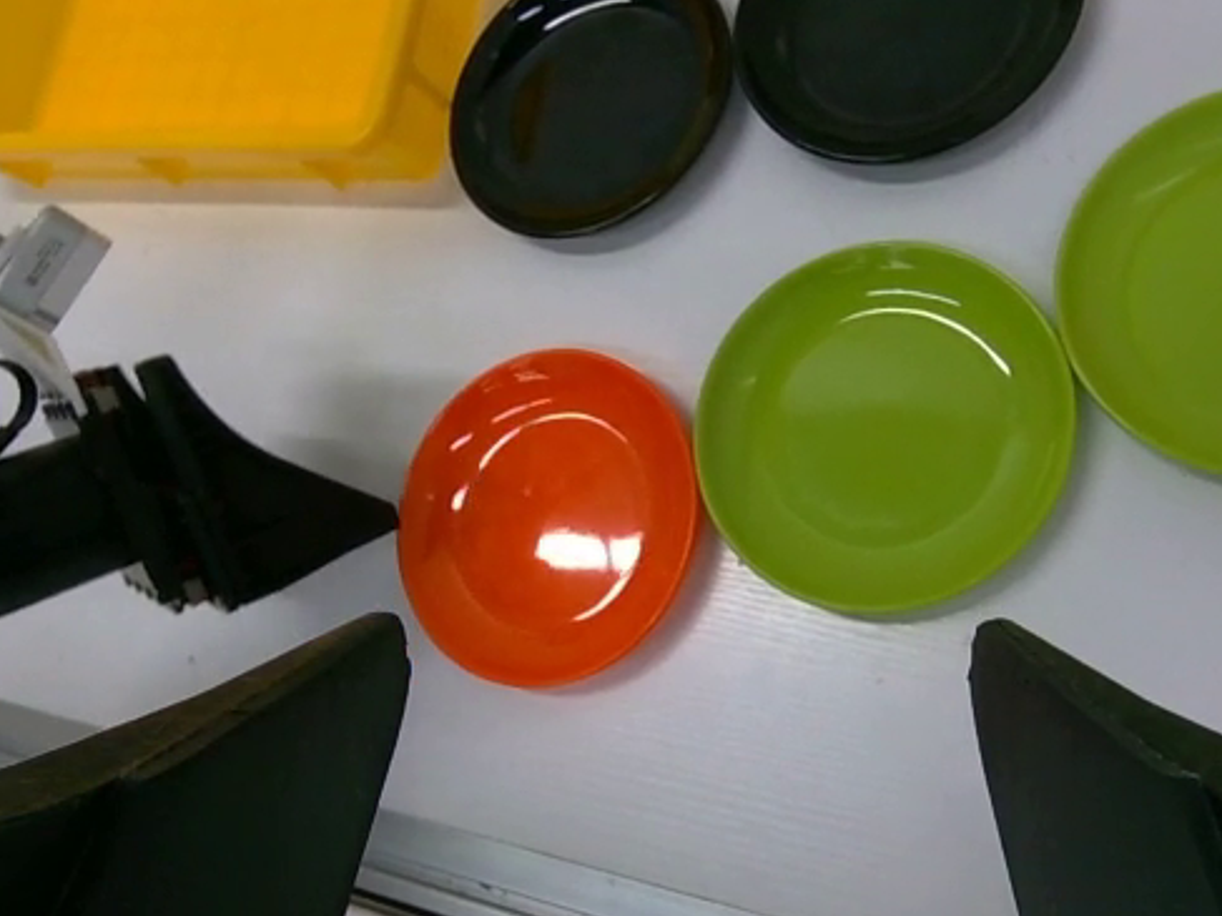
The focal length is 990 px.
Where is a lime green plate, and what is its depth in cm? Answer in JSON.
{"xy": [887, 405], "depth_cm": 40.1}
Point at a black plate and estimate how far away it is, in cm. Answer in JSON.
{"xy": [897, 36], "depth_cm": 42.8}
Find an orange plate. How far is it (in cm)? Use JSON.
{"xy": [553, 500], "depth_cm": 44.6}
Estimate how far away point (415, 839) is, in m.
0.445
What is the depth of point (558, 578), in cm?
43.7
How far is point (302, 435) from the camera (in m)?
0.510
